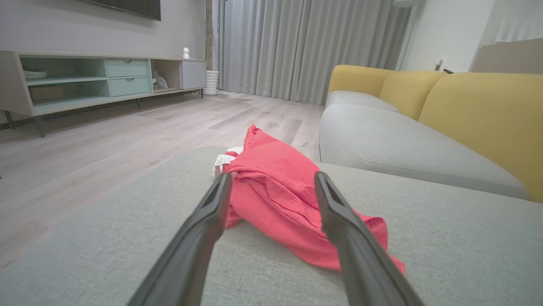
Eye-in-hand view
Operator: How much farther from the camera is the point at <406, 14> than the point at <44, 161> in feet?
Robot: 6.1
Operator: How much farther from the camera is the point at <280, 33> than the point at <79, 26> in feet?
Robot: 5.8
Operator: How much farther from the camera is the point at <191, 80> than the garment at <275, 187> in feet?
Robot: 7.6
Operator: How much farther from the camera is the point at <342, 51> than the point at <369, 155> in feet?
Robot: 8.5
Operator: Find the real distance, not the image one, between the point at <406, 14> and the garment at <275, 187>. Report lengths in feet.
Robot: 12.9
